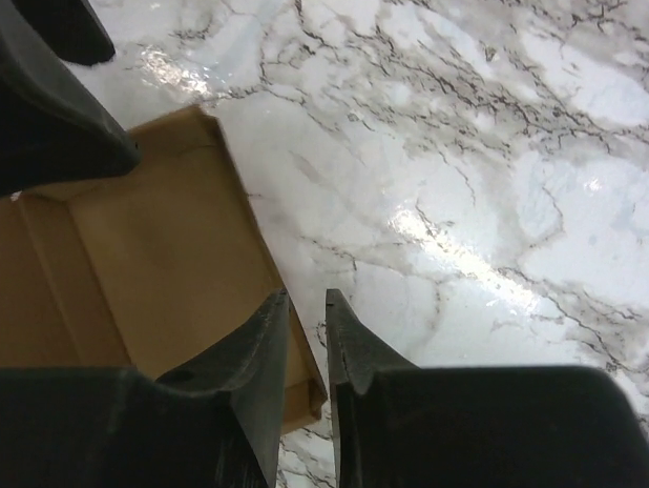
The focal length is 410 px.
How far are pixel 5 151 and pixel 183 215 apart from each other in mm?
97

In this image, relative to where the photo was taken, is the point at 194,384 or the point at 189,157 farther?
the point at 189,157

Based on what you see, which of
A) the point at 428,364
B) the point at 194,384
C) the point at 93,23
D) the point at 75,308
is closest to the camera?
the point at 194,384

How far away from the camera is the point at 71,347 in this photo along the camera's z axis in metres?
0.182

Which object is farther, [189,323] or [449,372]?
[189,323]

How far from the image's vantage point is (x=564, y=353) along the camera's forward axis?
0.195m

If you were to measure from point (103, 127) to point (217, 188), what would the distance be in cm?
9.0

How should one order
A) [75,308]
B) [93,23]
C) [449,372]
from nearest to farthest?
[449,372], [93,23], [75,308]

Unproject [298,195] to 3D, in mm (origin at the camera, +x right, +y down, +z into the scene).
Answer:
(-12, -23, 192)

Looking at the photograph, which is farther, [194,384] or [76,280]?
[76,280]

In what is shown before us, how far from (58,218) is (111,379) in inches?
6.88

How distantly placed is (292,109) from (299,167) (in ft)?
0.088

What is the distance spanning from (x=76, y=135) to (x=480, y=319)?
6.92 inches

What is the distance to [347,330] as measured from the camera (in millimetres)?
103

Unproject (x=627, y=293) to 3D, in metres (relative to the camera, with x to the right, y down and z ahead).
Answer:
(0.144, 0.024, 0.194)

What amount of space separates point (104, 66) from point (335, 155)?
11.5 centimetres

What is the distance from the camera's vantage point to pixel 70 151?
104mm

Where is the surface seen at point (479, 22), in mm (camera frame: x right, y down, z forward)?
(72, -102, 190)

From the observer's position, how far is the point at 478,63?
0.624 ft

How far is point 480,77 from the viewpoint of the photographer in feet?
0.625

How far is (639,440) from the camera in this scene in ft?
0.099

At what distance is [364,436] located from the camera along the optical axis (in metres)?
0.050

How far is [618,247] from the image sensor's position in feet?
0.635
